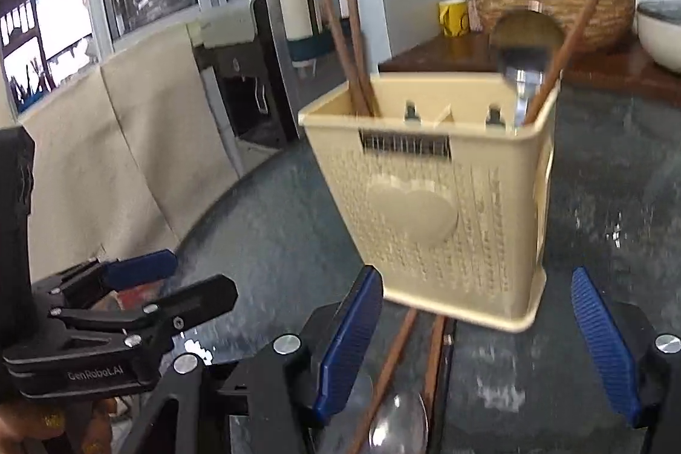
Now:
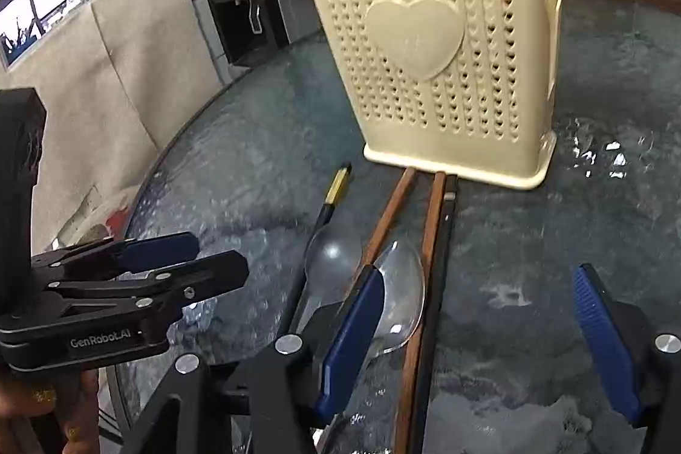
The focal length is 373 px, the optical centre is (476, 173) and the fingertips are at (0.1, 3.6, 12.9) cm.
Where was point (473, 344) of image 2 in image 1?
[472, 444]
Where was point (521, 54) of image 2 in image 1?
[510, 233]
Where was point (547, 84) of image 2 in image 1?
[535, 250]
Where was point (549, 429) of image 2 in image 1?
out of view
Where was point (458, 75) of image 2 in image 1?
[453, 243]
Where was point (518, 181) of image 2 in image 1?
[510, 324]
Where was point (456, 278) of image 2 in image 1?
[456, 394]
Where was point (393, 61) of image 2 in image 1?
[394, 225]
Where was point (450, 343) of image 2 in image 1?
[452, 445]
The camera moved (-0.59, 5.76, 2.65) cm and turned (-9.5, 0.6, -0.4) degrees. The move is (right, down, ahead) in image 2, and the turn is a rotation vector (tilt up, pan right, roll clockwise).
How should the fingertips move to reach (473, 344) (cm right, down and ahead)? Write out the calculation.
Same point in image 1: (472, 444)
Lens distortion: too large to triangulate
Depth by eye ≈ 16.1 cm
Right of the camera ≈ -0.1 cm
Down from the camera ≈ 8.0 cm
From the fingertips = (right, down, depth) − fingertips = (-0.1, 8.0, 16.1) − (0.1, 3.6, 12.9) = (-0.2, 4.4, 3.2) cm
Would closing now pinch that exact spot? no
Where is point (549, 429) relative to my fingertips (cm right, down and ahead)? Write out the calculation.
Same point in image 1: out of view, so can't triangulate
Depth by eye ≈ 12.7 cm
Right of the camera ≈ 3.1 cm
Down from the camera ≈ 10.7 cm
From the fingertips = (right, down, depth) − fingertips = (3.1, 10.7, 12.7) − (0.1, 3.6, 12.9) = (3.0, 7.1, -0.2) cm
Would closing now pinch that exact spot? no
